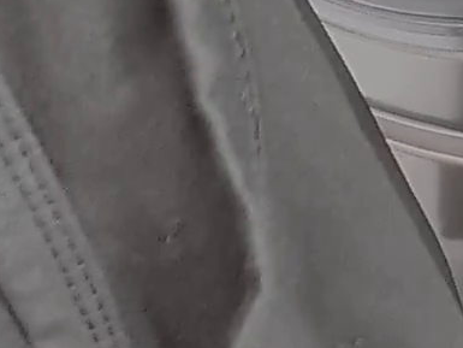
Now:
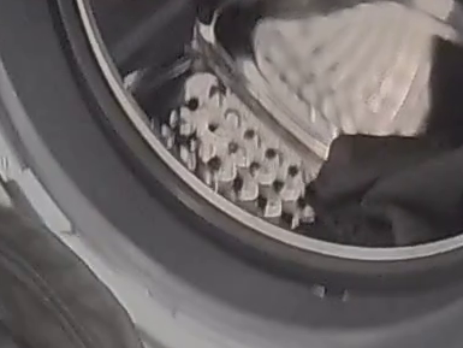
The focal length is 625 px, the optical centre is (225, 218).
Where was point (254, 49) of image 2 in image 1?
out of view
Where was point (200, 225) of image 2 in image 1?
out of view
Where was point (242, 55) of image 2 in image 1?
out of view
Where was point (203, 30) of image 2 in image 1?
out of view
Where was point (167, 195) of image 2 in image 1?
out of view
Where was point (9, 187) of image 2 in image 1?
out of view
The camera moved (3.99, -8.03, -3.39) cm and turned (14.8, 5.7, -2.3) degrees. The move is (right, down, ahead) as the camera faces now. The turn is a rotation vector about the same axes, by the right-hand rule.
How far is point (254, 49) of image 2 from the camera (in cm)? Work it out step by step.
Same point in image 1: out of view, so can't triangulate
Estimated depth ≈ 56.3 cm
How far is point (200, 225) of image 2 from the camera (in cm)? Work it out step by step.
Same point in image 1: out of view, so can't triangulate
Estimated depth ≈ 37.9 cm
